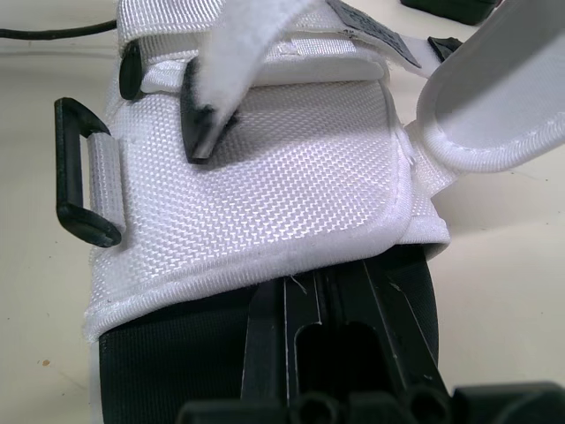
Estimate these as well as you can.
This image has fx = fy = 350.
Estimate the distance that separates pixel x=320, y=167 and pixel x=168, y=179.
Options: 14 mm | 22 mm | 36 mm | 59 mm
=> 36 mm
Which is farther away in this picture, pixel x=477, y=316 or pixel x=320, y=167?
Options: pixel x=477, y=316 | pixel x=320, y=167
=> pixel x=477, y=316
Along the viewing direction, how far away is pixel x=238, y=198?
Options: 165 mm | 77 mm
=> 77 mm
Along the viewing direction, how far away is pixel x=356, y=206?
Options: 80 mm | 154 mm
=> 80 mm
